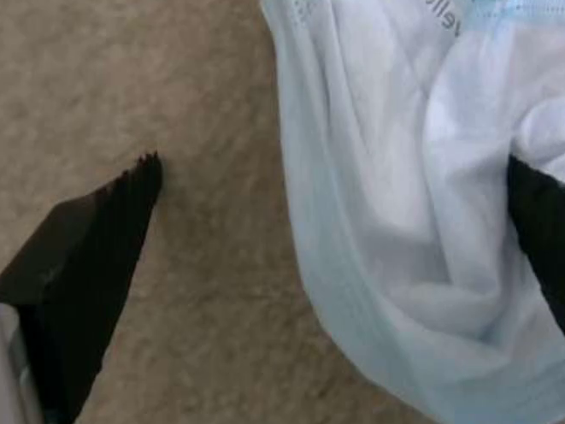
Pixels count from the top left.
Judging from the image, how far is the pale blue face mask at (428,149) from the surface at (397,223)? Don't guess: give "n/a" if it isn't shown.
1.8 cm.
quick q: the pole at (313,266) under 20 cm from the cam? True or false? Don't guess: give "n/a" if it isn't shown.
n/a
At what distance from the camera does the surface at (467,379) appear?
11.0 cm.
